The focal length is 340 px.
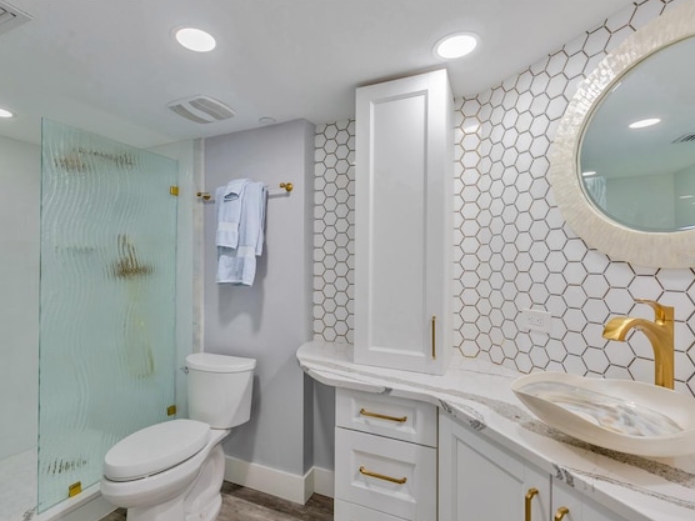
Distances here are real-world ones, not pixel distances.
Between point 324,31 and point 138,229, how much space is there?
1589 millimetres

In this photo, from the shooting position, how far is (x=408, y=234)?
4.90ft

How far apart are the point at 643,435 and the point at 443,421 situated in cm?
55

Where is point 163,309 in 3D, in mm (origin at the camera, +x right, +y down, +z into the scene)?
(-1235, 326, 2194)

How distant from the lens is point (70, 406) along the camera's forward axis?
5.44ft

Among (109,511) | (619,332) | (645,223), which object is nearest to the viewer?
(619,332)

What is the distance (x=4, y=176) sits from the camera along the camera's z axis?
216 cm

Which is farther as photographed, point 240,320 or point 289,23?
point 240,320

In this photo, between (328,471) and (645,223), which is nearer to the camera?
(645,223)

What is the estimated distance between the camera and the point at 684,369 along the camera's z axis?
41.7 inches

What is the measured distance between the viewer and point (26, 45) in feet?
4.08

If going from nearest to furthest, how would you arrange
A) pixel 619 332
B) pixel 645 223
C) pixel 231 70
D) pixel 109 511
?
pixel 619 332 → pixel 645 223 → pixel 231 70 → pixel 109 511

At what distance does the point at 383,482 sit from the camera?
4.54 ft

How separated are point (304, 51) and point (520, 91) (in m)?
0.93

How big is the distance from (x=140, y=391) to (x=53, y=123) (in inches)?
61.8

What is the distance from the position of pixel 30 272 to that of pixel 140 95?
5.43 ft

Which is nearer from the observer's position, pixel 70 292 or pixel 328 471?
pixel 70 292

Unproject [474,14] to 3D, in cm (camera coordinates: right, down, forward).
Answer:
(42, -82, 115)

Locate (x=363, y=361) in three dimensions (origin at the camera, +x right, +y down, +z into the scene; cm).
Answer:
(7, 46, 156)

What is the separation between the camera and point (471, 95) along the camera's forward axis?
1700 mm

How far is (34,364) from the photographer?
2287 mm

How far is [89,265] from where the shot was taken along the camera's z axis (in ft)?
5.73

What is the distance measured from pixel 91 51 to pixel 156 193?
3.18 feet
